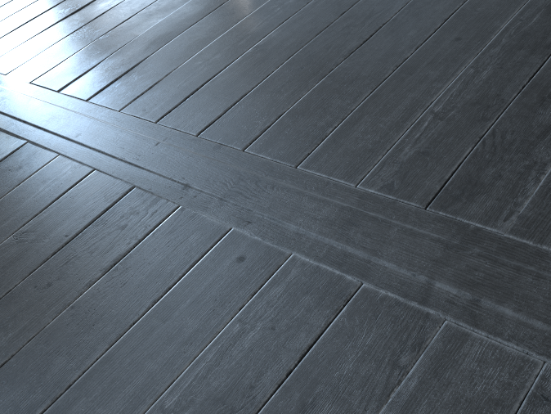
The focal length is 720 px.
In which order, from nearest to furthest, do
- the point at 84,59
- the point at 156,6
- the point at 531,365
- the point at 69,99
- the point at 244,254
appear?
the point at 531,365
the point at 244,254
the point at 69,99
the point at 84,59
the point at 156,6

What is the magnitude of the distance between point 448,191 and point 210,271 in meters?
0.50

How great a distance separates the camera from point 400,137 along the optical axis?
5.27 ft

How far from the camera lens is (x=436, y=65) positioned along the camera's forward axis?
1776mm

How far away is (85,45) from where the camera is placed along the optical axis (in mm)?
2537

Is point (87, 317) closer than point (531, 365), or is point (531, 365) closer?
point (531, 365)

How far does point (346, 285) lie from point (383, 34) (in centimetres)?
92

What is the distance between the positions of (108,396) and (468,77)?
1.05 meters

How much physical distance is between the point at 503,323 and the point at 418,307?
0.14 metres

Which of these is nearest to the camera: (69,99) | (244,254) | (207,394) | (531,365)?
(531,365)

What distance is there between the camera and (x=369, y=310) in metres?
1.27

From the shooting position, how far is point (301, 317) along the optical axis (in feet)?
4.27

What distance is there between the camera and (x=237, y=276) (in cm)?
143

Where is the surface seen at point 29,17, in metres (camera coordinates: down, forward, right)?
(-0.77, 2.93, -1.01)

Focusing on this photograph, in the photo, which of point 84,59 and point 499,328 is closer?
point 499,328

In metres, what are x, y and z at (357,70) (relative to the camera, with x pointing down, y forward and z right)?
(-0.36, 1.87, 0.22)

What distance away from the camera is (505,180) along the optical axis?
1.40 m

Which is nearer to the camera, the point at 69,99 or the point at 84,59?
the point at 69,99

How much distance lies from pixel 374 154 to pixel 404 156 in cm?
7

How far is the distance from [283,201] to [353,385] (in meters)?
0.49

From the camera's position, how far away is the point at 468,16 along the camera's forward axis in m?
1.91

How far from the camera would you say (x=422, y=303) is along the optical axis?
124 centimetres

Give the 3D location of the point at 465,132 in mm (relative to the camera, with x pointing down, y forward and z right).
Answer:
(-159, 1542, 414)
